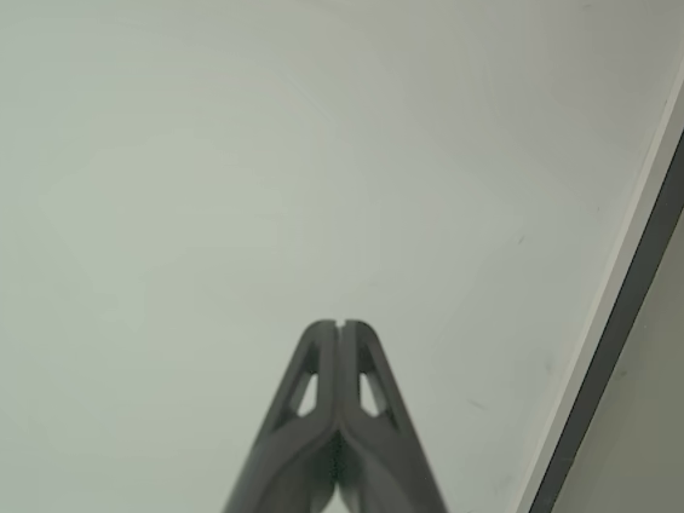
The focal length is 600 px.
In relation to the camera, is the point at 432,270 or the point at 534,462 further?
the point at 534,462

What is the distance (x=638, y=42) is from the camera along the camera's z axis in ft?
2.150

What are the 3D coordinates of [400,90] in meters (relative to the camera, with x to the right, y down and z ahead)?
(0.063, -0.182, 0.664)

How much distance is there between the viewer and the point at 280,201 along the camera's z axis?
2.356 feet

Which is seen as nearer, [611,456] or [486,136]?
[486,136]

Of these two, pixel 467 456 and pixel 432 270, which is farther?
pixel 467 456

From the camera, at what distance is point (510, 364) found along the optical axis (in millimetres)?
861

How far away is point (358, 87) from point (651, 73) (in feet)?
1.084

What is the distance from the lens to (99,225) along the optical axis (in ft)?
2.361

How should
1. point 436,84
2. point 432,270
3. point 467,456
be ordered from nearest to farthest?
point 436,84 < point 432,270 < point 467,456

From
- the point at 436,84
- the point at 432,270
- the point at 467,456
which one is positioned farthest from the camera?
the point at 467,456

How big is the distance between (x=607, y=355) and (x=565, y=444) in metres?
0.184

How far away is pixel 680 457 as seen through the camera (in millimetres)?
714

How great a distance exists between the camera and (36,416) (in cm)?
85.1

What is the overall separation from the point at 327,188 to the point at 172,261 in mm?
217

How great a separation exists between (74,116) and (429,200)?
41.2 cm

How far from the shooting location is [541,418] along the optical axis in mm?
916

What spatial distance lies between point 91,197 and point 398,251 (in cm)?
37.5

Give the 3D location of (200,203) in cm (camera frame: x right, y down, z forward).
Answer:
(-16.9, -6.2, 71.4)

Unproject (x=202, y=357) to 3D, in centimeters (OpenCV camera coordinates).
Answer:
(-19.5, 14.1, 82.1)

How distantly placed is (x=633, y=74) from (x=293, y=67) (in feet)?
1.244

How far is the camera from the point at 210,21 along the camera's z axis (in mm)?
621

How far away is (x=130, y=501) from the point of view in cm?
95.0
